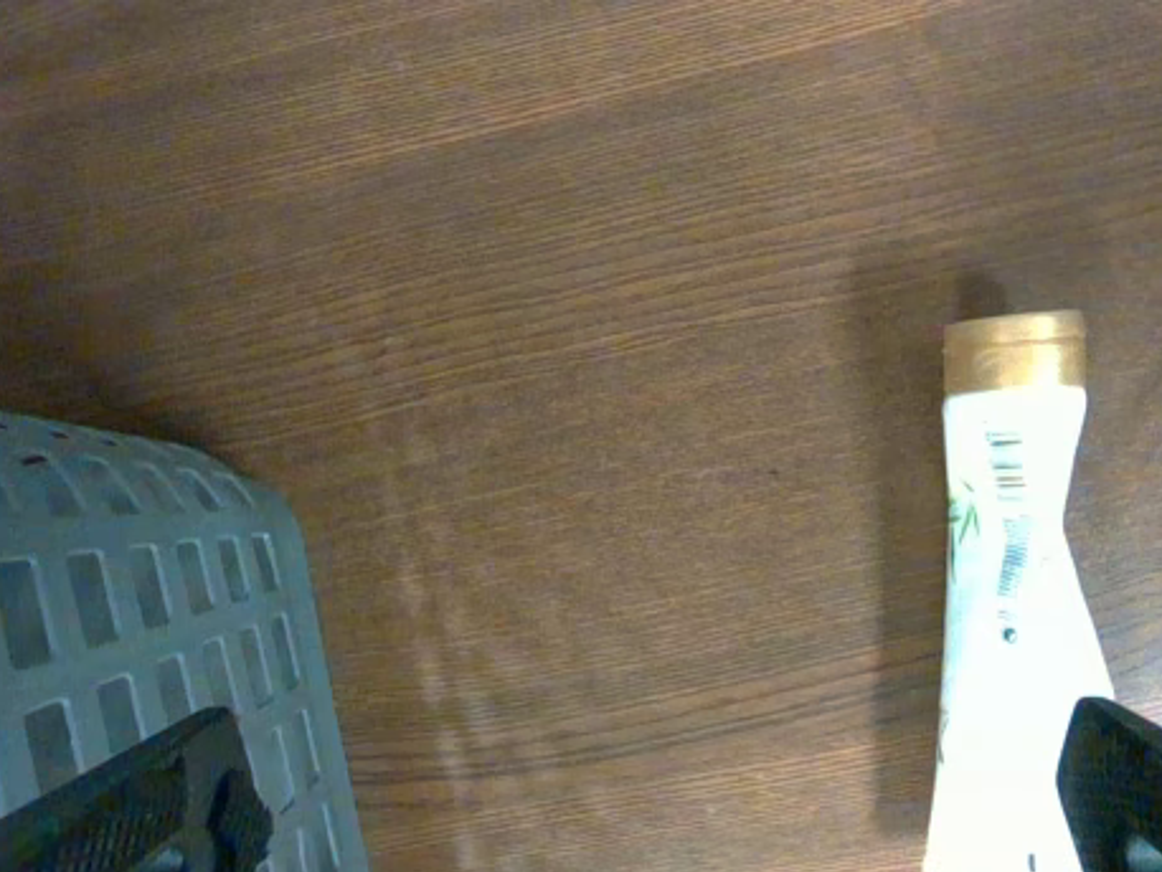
Is the breadth of the gold cap near (1021, 351) smaller than 0.046 m?
Yes

